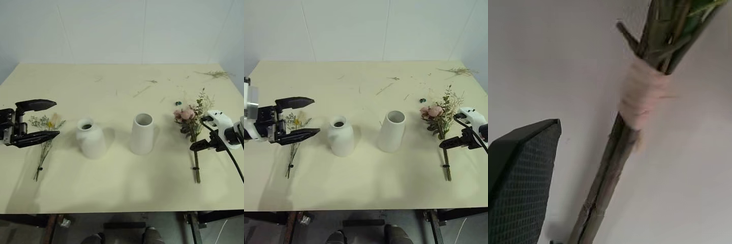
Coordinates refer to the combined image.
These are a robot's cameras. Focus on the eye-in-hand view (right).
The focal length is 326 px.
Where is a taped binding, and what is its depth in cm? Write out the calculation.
Position in the image: (641, 94)
Opposite edges: (624, 81), (655, 107)
Size in pixels = √((655 − 624)² + (107 − 81)²) = 40 px
Real size ≈ 1.3 cm
Distance from the camera = focal length × real size ÷ size in pixels = 326 × 1.3 ÷ 40 = 10.6 cm
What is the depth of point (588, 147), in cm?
12.8
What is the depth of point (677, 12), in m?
0.092
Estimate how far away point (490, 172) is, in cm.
6.7
